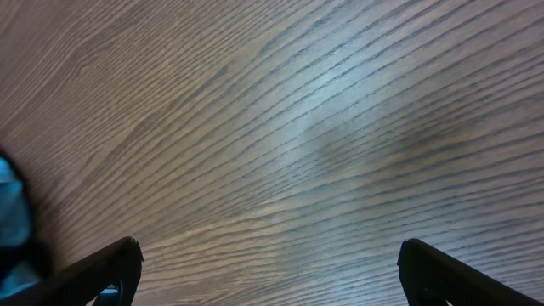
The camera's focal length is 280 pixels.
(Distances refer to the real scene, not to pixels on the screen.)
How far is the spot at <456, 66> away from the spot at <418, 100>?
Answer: 29mm
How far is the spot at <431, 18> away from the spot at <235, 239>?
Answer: 233mm
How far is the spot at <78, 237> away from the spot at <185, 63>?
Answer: 269mm
